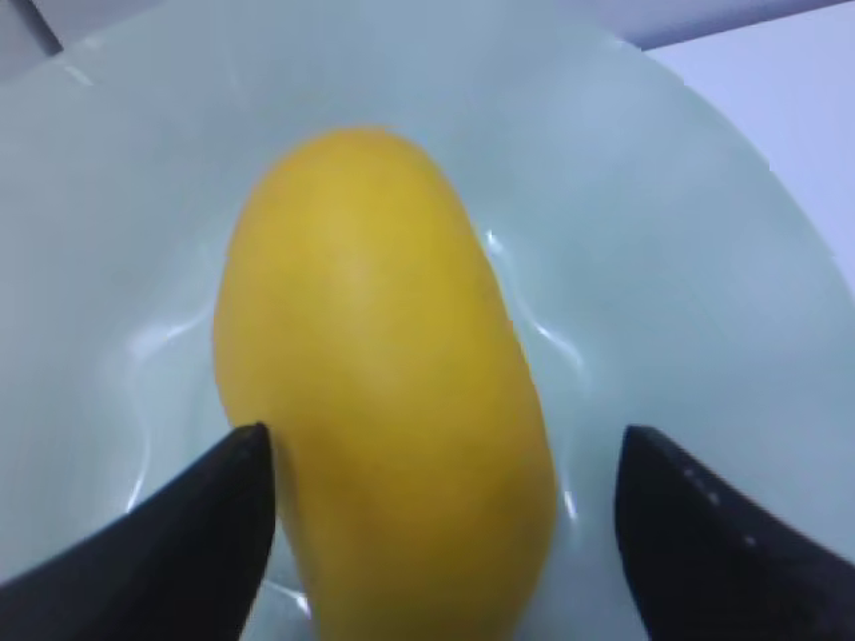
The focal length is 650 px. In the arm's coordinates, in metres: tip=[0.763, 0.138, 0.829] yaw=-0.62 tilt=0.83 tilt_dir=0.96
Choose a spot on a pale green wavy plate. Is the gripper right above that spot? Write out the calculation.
Pale green wavy plate: at (667, 241)
Going straight down, the gripper lands at: (440, 470)
Error right in the picture ≈ 0.053 m
Error up in the picture ≈ 0.055 m
Picture right, in the arm's axes = (cos(yaw), sin(yaw)) = (cos(-0.62), sin(-0.62)) = (0.814, -0.581)
Picture up, in the arm's axes = (-sin(yaw), cos(yaw)) = (0.581, 0.814)
Move = error right × picture right + error up × picture up = 0.053 × (0.814, -0.581) + 0.055 × (0.581, 0.814) = (0.075, 0.014) m
Target = tip + move = (0.763, 0.138) + (0.075, 0.014) = (0.838, 0.152) m
Length of the move = √(0.075² + 0.014²) = 0.076 m
Lined up (within 0.02 m)? 0.076 ≥ 0.02, so no
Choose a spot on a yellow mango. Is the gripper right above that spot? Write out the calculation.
Yellow mango: at (382, 374)
Going straight down, the gripper lands at: (440, 470)
Error right in the picture ≈ -0.010 m
Error up in the picture ≈ 0.012 m
Picture right, in the arm's axes = (cos(yaw), sin(yaw)) = (cos(-0.62), sin(-0.62)) = (0.814, -0.581)
Picture up, in the arm's axes = (-sin(yaw), cos(yaw)) = (0.581, 0.814)
Move = error right × picture right + error up × picture up = -0.010 × (0.814, -0.581) + 0.012 × (0.581, 0.814) = (-0.001, 0.016) m
Target = tip + move = (0.763, 0.138) + (-0.001, 0.016) = (0.762, 0.154) m
Length of the move = √((-0.001)² + 0.016²) = 0.016 m
Lined up (within 0.02 m)? 0.016 < 0.02, so yes
